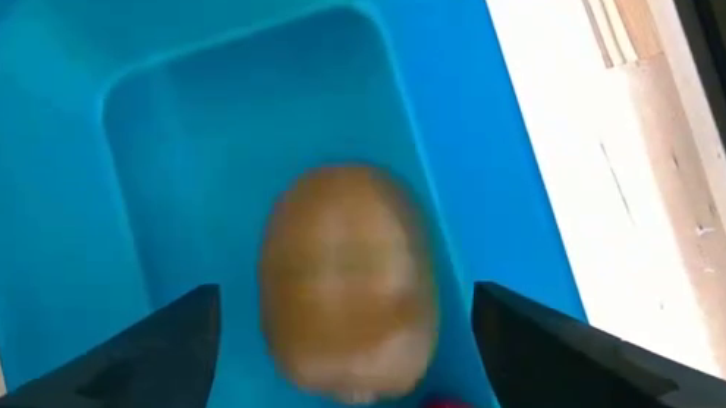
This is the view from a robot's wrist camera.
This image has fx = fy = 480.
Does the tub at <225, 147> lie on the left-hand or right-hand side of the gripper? left
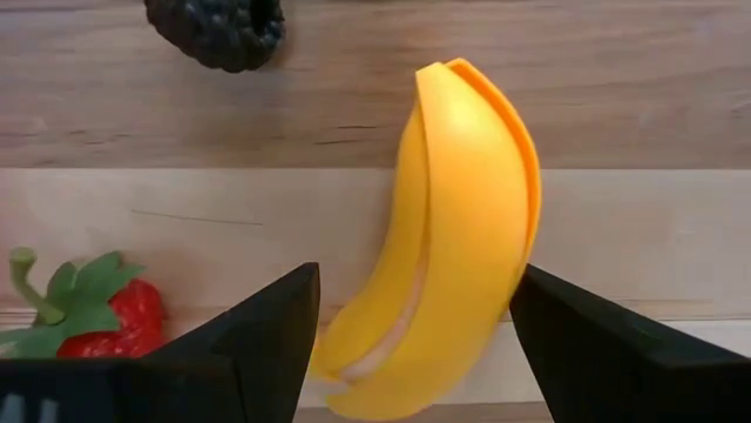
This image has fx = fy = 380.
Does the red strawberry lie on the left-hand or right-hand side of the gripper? left
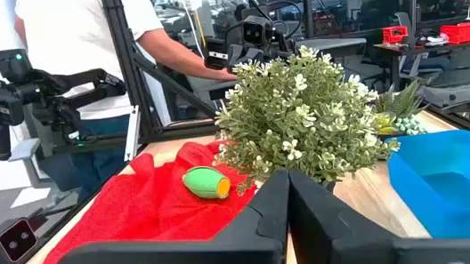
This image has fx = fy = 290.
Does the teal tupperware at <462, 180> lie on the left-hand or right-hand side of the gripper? right
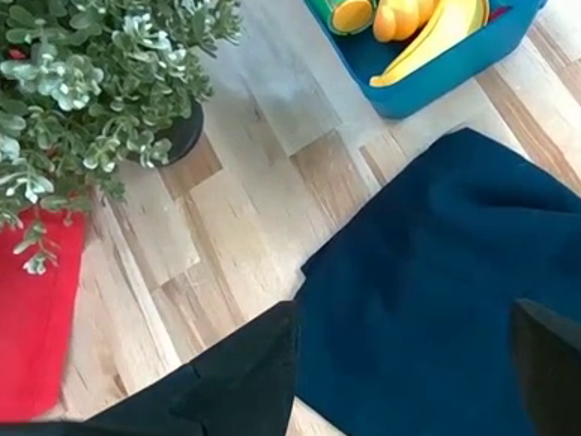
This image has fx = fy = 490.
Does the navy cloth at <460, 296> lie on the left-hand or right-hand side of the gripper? right
